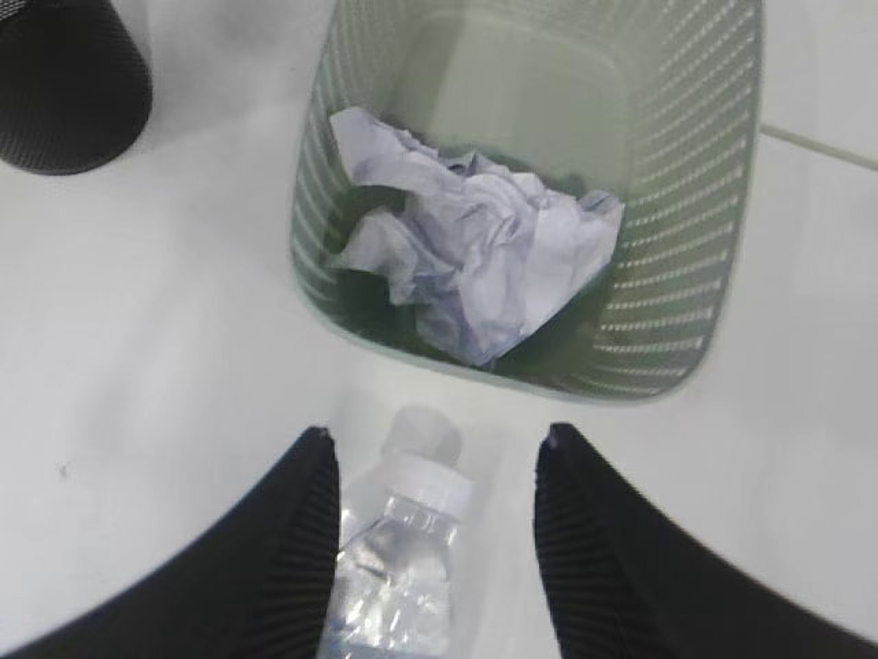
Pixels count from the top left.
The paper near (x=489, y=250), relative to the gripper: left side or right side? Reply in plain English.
Relative to my fingers, the paper near (x=489, y=250) is on my right.

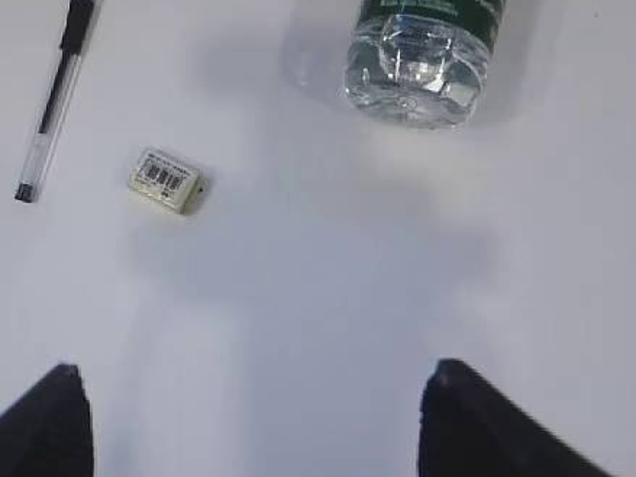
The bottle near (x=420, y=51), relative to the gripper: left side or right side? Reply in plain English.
Relative to my fingers, the bottle near (x=420, y=51) is on my right.

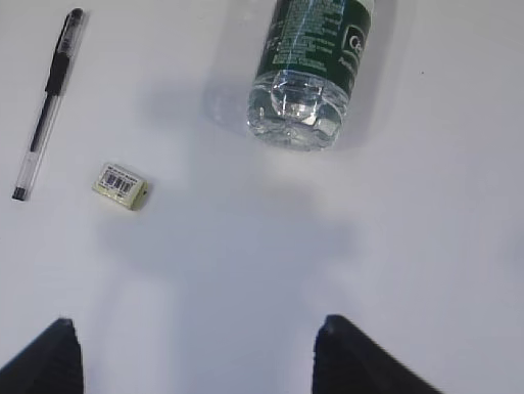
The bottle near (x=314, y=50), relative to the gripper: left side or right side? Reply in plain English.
Relative to my fingers, the bottle near (x=314, y=50) is on my right.

